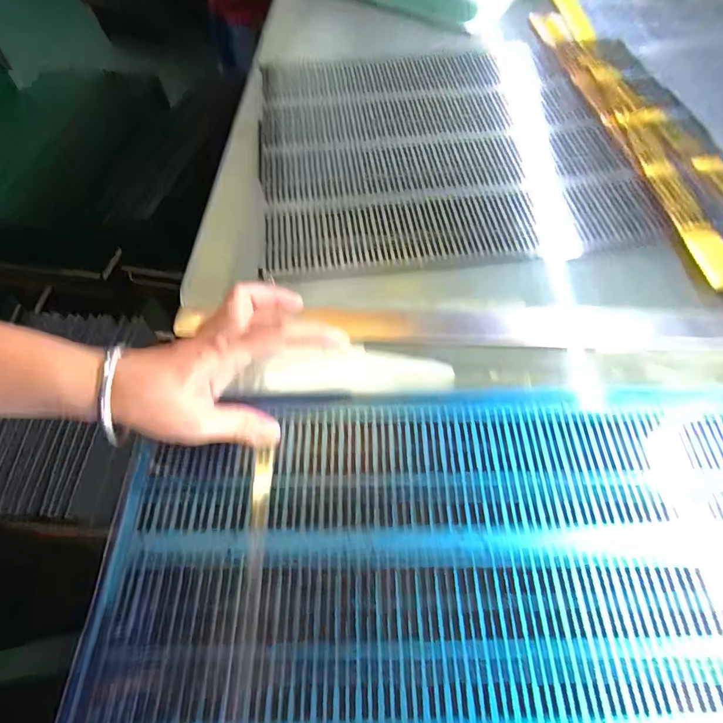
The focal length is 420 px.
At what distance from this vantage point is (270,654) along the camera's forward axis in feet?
0.737

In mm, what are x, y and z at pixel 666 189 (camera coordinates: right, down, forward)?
(298, -168, 406)

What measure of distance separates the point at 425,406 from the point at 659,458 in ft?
0.516

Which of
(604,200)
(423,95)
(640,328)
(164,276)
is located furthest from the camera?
(164,276)

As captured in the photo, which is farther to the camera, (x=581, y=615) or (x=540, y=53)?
(x=540, y=53)

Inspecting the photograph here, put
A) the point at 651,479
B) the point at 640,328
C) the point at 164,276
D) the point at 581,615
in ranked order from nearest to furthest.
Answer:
the point at 581,615, the point at 651,479, the point at 640,328, the point at 164,276

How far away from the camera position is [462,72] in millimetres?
510

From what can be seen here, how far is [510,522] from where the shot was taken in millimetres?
258

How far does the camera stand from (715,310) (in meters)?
0.336

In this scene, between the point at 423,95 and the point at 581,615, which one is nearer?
the point at 581,615

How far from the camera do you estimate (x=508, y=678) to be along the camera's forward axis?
0.218 metres

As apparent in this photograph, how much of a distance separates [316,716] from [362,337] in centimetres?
23.2

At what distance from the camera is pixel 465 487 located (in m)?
0.269

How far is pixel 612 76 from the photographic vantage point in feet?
1.749

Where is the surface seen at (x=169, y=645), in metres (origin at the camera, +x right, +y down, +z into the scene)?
(-0.105, 0.155, 0.226)

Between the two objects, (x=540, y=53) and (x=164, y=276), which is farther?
(x=164, y=276)

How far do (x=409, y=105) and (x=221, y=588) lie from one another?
52.2 cm

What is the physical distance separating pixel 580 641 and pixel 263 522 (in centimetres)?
19.0

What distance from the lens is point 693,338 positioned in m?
0.325

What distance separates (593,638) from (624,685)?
0.023 metres

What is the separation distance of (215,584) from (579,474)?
237 mm

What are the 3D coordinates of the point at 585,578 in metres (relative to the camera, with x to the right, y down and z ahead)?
(0.130, 0.126, 0.241)

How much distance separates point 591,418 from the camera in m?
0.291
